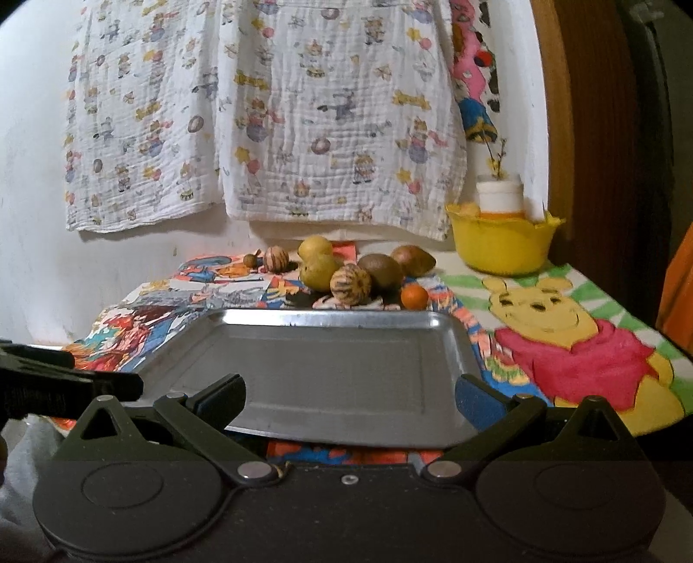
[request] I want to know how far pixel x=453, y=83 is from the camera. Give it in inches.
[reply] approximately 20.2 in
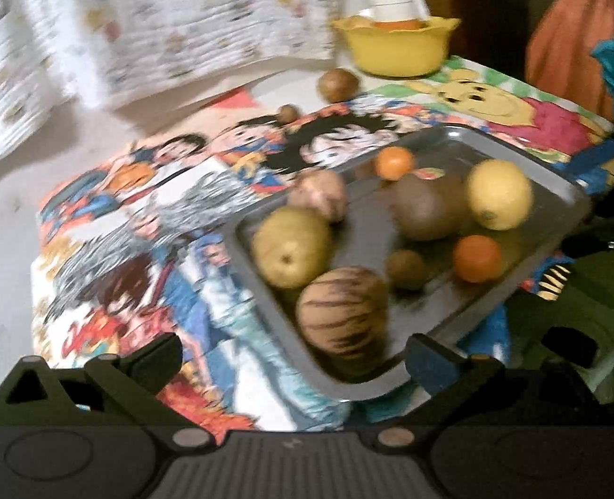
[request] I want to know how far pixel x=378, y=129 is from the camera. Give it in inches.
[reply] approximately 16.2 in
